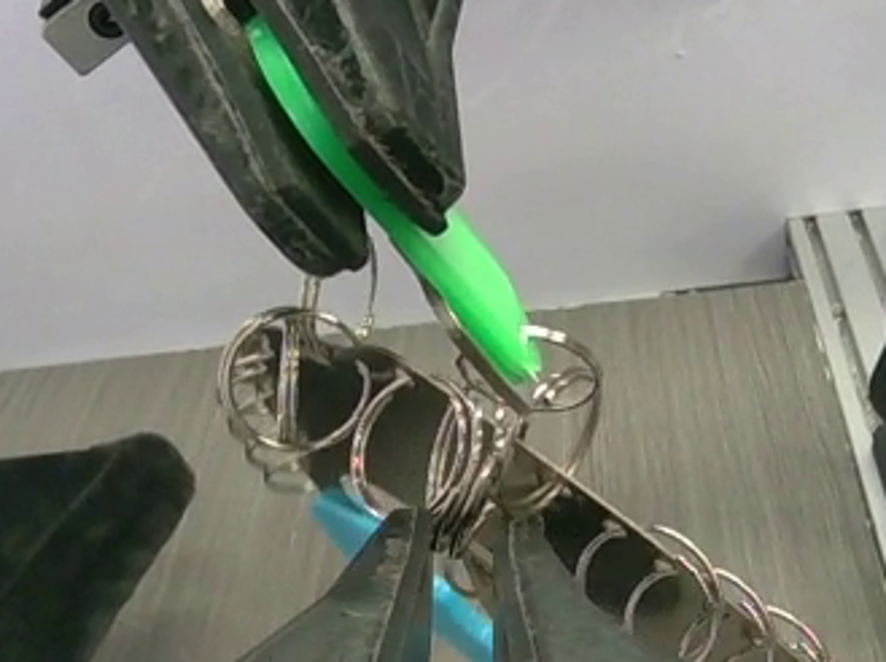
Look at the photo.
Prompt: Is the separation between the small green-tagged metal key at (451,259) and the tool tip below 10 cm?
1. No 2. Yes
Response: 2

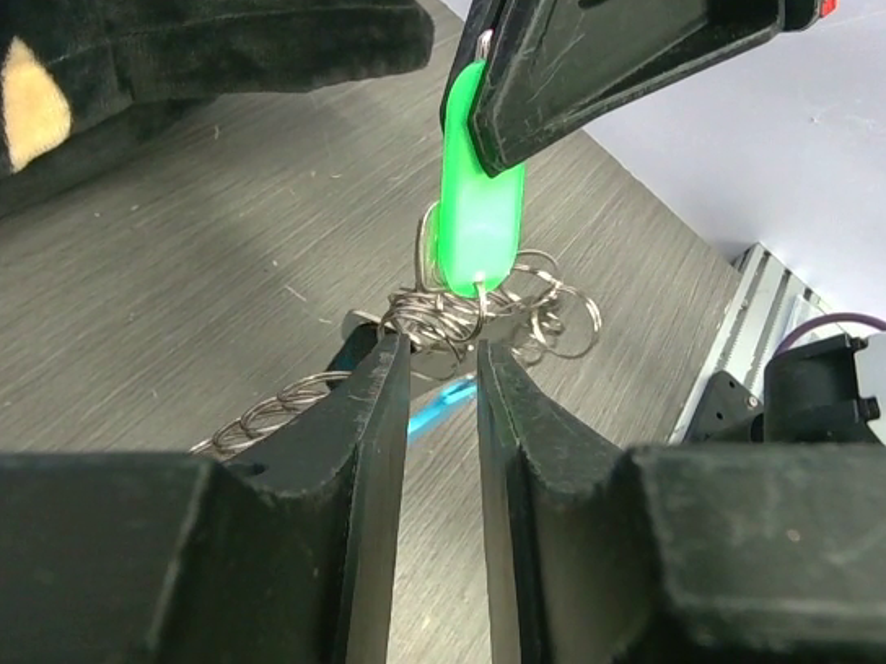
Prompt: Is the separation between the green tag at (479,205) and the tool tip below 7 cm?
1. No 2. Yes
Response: 2

